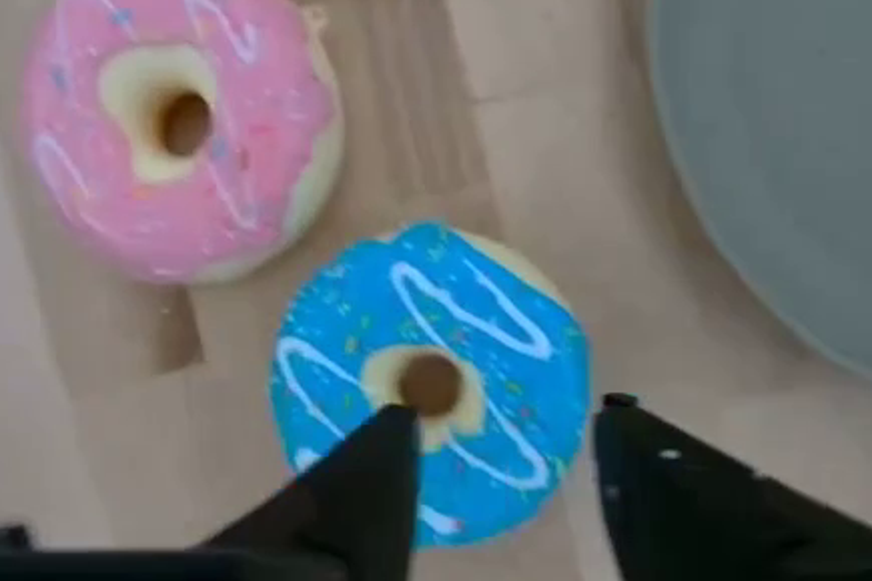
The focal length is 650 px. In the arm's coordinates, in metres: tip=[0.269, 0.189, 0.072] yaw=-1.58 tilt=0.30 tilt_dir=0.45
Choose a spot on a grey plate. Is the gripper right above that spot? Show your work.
Grey plate: at (870, 65)
Where the gripper would land: (515, 368)
Error right in the image ≈ 0.088 m
Error up in the image ≈ 0.077 m
Image right, in the arm's axes = (cos(yaw), sin(yaw)) = (cos(-1.58), sin(-1.58)) = (-0.009, -1.000)
Image up, in the arm's axes = (-sin(yaw), cos(yaw)) = (1.000, -0.009)
Move = error right × image right + error up × image up = 0.088 × (-0.009, -1.000) + 0.077 × (1.000, -0.009) = (0.076, -0.089) m
Target = tip + move = (0.269, 0.189) + (0.076, -0.089) = (0.345, 0.100) m
Length of the move = √(0.076² + (-0.089)²) = 0.117 m
Lined up (within 0.02 m)? 0.117 ≥ 0.02, so no
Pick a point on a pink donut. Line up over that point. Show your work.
Pink donut: at (171, 33)
Where the gripper would land: (515, 368)
Error right in the image ≈ -0.083 m
Error up in the image ≈ 0.079 m
Image right, in the arm's axes = (cos(yaw), sin(yaw)) = (cos(-1.58), sin(-1.58)) = (-0.009, -1.000)
Image up, in the arm's axes = (-sin(yaw), cos(yaw)) = (1.000, -0.009)
Move = error right × image right + error up × image up = -0.083 × (-0.009, -1.000) + 0.079 × (1.000, -0.009) = (0.080, 0.082) m
Target = tip + move = (0.269, 0.189) + (0.080, 0.082) = (0.349, 0.271) m
Length of the move = √(0.080² + 0.082²) = 0.115 m
Lined up before moving (within 0.02 m)? 0.115 ≥ 0.02, so no
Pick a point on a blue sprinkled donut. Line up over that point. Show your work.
Blue sprinkled donut: at (415, 295)
Where the gripper would land: (515, 368)
Error right in the image ≈ -0.024 m
Error up in the image ≈ 0.018 m
Image right, in the arm's axes = (cos(yaw), sin(yaw)) = (cos(-1.58), sin(-1.58)) = (-0.009, -1.000)
Image up, in the arm's axes = (-sin(yaw), cos(yaw)) = (1.000, -0.009)
Move = error right × image right + error up × image up = -0.024 × (-0.009, -1.000) + 0.018 × (1.000, -0.009) = (0.018, 0.024) m
Target = tip + move = (0.269, 0.189) + (0.018, 0.024) = (0.287, 0.213) m
Length of the move = √(0.018² + 0.024²) = 0.030 m
Lined up before moving (within 0.02 m)? 0.030 ≥ 0.02, so no
